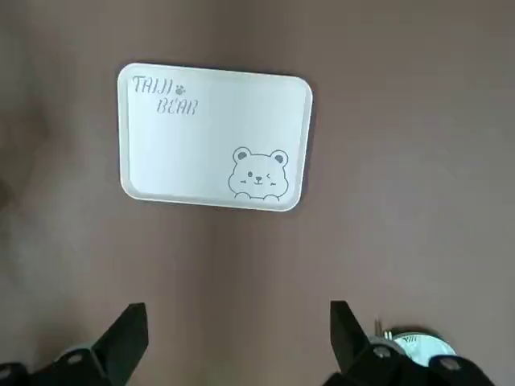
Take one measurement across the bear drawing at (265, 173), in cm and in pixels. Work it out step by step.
Actual span ≈ 8.8 cm
Opposite edges: (233, 171), (284, 175)
Span in pixels = √((284 - 233)² + (175 - 171)²) = 51 px
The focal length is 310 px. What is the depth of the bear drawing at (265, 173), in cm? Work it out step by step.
Depth = focal length · actual span / span in pixels = 310 · 8.8 / 51 = 53.5 cm
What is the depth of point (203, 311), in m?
0.607
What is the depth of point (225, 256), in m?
0.576
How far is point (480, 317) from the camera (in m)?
0.601
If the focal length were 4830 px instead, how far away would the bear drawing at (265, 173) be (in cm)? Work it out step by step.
Depth = focal length · actual span / span in pixels = 4830 · 8.8 / 51 = 833.4 cm
